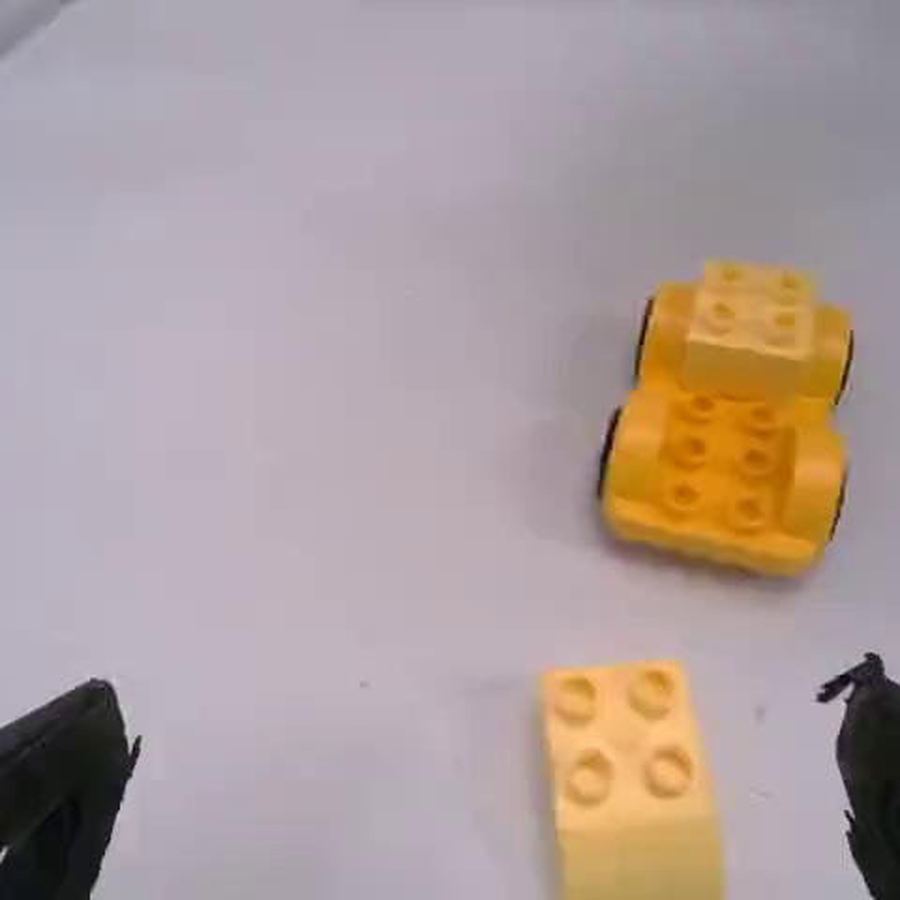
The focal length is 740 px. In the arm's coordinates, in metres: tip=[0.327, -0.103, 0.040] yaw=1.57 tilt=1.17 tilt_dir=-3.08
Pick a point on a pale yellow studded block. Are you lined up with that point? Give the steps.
Pale yellow studded block: pixel (634, 801)
Spot straight below the gripper: (534, 863)
Error right in the picture ≈ 0.021 m
Error up in the picture ≈ 0.005 m
Picture right, in the arm's axes = (cos(yaw), sin(yaw)) = (cos(1.57), sin(1.57)) = (0.001, 1.000)
Picture up, in the arm's axes = (-sin(yaw), cos(yaw)) = (-1.000, 0.001)
Move = error right * picture right + error up * picture up = 0.021 * (0.001, 1.000) + 0.005 * (-1.000, 0.001) = (-0.005, 0.021) m
Goal = tip + move = (0.327, -0.103) + (-0.005, 0.021) = (0.322, -0.082) m
Distance to move = sqrt((-0.005)^2 + 0.021^2) = 0.022 m
Lined up (within 0.02 m)? 0.022 >= 0.02, so no
